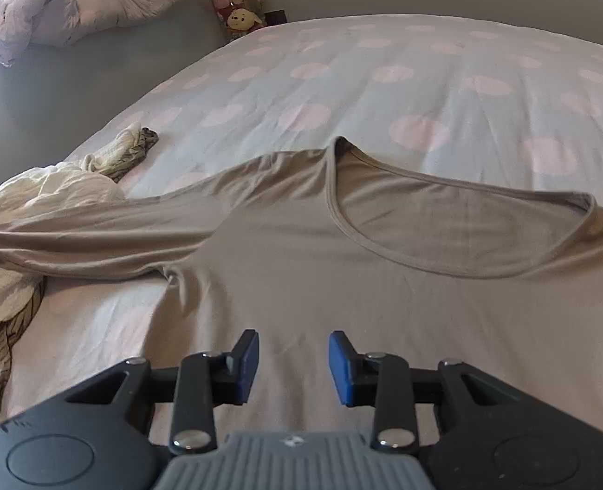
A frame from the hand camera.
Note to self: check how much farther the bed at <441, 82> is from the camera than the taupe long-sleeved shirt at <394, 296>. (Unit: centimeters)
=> 20.4 centimeters
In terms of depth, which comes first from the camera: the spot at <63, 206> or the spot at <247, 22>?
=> the spot at <63, 206>
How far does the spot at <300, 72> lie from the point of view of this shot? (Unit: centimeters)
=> 56.1 centimeters
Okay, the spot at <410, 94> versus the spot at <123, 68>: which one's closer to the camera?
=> the spot at <410, 94>
